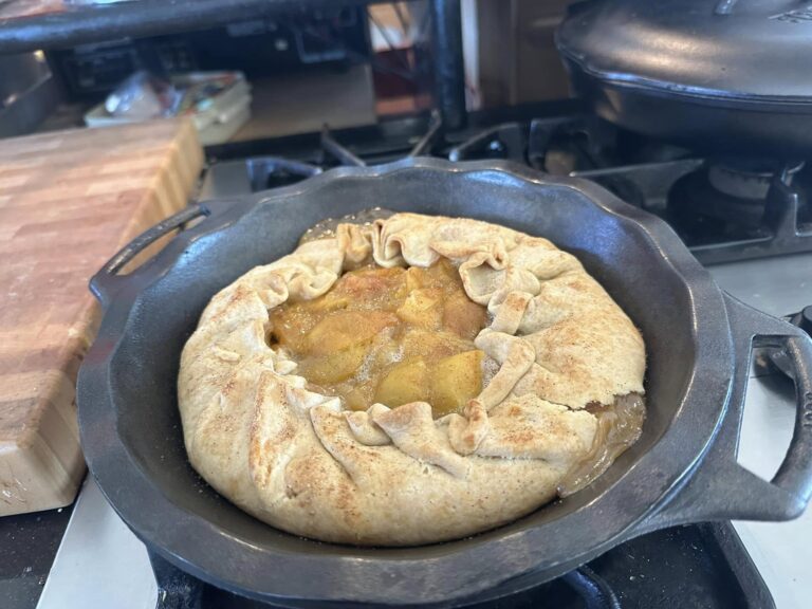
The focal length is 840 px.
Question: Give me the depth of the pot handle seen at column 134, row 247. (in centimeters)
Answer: about 51.0 centimeters

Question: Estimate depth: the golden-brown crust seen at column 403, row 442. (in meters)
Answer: about 0.393 meters

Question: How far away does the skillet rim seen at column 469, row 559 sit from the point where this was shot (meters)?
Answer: about 0.333 meters

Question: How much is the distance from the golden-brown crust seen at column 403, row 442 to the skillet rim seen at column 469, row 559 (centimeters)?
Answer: about 7.5 centimeters

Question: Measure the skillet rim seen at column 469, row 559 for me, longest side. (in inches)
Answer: about 10.4 inches

